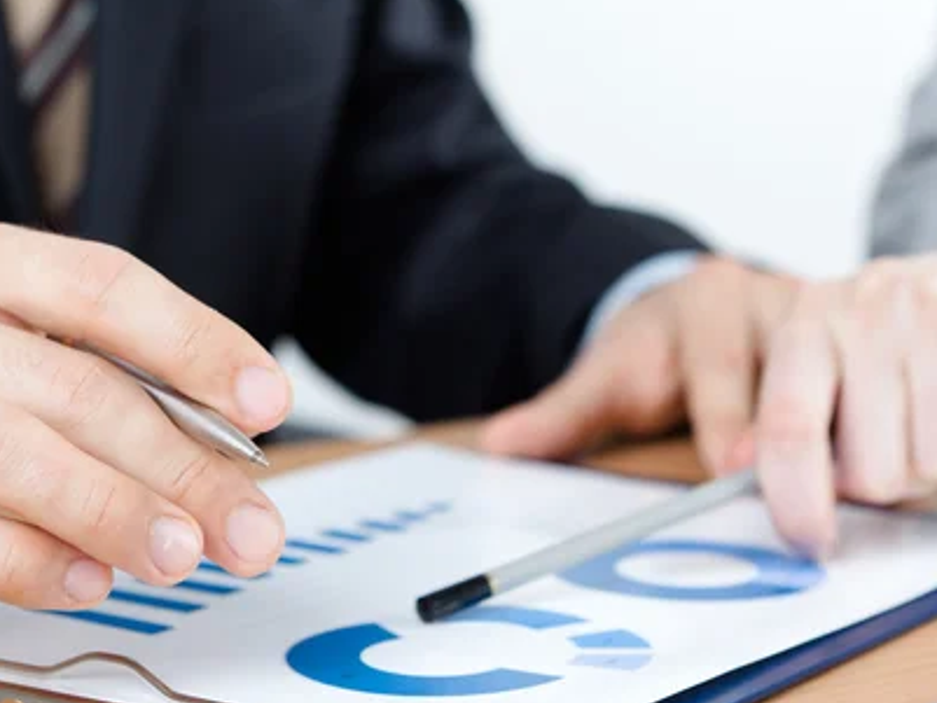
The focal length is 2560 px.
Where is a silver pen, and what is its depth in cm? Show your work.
Pixel: (585, 545)
Endpoints: (419, 613), (755, 477)
Size in the image = √((755 - 419)² + (613 - 477)²) = 362 px
Physical size ≈ 10.7 cm
Depth = focal length · physical size / size in the image = 2560 · 10.7 / 362 = 75.7 cm
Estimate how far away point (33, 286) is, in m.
0.673
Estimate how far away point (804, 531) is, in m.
0.798
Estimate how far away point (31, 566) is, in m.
0.661
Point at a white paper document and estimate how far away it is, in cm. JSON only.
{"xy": [491, 650], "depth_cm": 69.1}
